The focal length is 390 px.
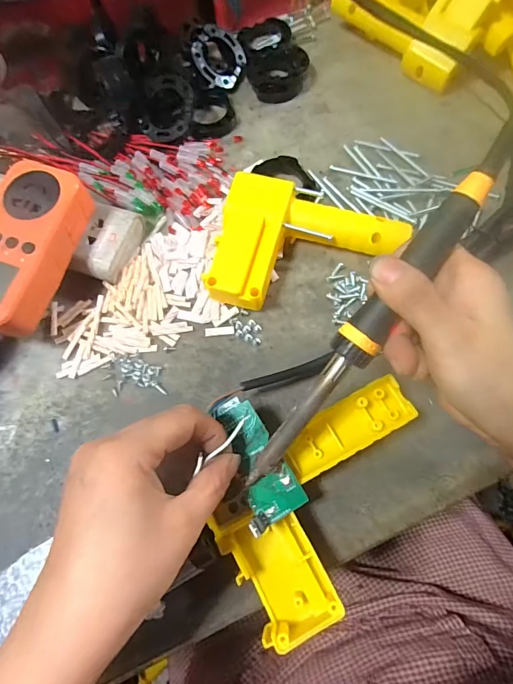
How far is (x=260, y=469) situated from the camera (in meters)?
0.24

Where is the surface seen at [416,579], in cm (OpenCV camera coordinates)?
(16.4, 24.4, 39.9)

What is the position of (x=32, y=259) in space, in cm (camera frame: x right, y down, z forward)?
(-15.7, -5.8, 27.4)

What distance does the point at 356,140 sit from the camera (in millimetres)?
372

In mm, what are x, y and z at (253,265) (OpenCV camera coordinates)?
(-2, -59, 302)

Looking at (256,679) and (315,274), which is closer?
(315,274)

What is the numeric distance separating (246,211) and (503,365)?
0.696 ft

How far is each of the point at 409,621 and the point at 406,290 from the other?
328mm

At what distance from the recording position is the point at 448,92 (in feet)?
1.27

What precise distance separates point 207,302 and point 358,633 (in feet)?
1.07

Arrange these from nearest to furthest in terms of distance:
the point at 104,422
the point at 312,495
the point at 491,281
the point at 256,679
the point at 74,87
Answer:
1. the point at 491,281
2. the point at 312,495
3. the point at 104,422
4. the point at 256,679
5. the point at 74,87

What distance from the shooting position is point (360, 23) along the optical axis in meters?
0.40

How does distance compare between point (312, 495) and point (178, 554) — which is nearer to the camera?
point (178, 554)

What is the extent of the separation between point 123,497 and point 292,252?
0.24 metres

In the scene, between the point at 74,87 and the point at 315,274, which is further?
the point at 74,87

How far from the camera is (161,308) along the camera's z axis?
0.32 m

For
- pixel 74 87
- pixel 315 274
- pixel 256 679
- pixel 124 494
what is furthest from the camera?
pixel 74 87

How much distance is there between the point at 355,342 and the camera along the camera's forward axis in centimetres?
21.0

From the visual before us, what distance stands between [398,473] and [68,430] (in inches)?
9.42

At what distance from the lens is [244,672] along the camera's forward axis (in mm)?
369

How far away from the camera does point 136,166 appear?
0.35 m

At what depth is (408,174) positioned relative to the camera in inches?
13.80

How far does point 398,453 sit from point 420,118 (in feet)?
1.07
